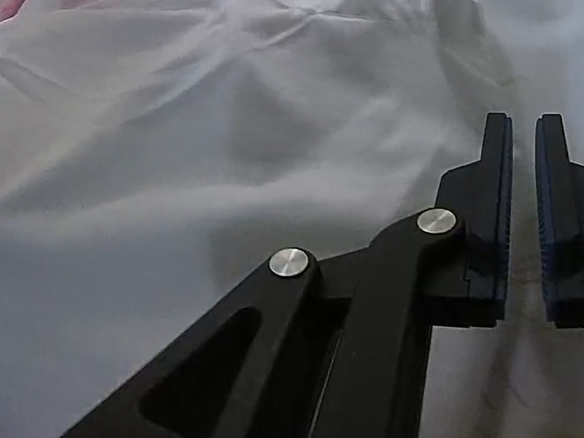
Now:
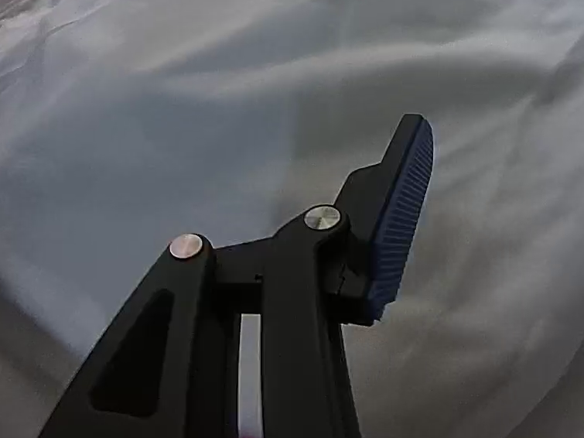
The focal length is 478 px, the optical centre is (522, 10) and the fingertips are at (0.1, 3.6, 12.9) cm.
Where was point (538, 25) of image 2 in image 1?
[370, 156]
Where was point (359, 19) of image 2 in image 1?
[177, 149]
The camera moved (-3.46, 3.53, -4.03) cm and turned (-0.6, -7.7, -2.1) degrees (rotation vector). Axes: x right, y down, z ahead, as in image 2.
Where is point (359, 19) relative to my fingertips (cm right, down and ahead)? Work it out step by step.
In image 1: (177, 149)
Lens distortion: too large to triangulate
Depth ~ 18.8 cm
Right of the camera ~ -6.7 cm
Down from the camera ~ 0.4 cm
Offset = (right, down, depth) - fingertips = (-6.7, 0.4, 18.8) - (0.1, 3.6, 12.9) = (-6.8, -3.2, 5.9) cm
If I closed now, would that point be between the fingertips? no
